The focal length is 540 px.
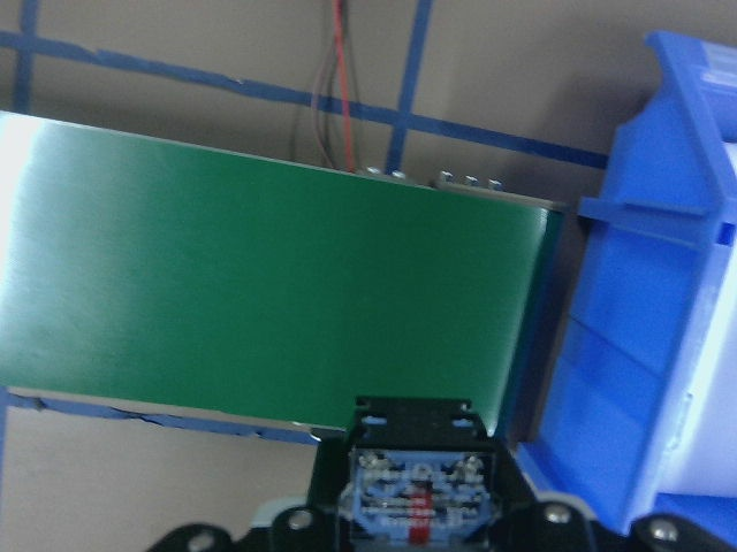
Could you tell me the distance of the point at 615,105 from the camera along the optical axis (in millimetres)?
366

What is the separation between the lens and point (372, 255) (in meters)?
0.302

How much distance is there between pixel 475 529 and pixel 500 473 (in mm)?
15

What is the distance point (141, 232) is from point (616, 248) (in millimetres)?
284

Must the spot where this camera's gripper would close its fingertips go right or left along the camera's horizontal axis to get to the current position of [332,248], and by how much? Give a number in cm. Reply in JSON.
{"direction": "left", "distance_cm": 3.3}

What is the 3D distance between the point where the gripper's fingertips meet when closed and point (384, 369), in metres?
0.155

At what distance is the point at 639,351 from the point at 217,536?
0.262m

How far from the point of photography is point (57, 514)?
39.6cm

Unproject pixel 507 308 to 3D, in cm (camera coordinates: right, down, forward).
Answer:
(8.0, 1.9, 31.5)

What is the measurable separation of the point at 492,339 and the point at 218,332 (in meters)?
0.159

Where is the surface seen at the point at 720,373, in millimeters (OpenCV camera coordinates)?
(254, 71, 388)

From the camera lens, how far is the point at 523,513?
0.376ft

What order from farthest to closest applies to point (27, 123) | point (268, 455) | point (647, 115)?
1. point (268, 455)
2. point (647, 115)
3. point (27, 123)

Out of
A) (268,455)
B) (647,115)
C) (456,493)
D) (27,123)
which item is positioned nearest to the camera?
(456,493)

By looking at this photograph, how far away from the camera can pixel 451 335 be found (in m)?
0.315

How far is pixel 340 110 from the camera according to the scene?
0.351 m

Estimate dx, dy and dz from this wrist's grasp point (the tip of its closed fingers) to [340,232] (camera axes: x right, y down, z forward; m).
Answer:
(-0.029, -0.082, 0.137)

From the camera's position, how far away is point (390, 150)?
360 millimetres

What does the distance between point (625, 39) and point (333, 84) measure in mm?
198

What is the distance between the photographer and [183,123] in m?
0.344

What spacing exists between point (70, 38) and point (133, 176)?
12.0 cm

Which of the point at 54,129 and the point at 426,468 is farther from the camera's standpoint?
the point at 54,129

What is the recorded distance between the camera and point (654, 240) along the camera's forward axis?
29.6 cm

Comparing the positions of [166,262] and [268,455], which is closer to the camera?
[166,262]

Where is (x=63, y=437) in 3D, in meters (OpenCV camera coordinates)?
(-0.221, 0.116, 0.383)

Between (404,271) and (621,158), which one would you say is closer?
(404,271)

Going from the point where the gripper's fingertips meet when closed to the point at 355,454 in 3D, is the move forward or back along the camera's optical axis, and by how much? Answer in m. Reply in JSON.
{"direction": "back", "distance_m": 0.029}
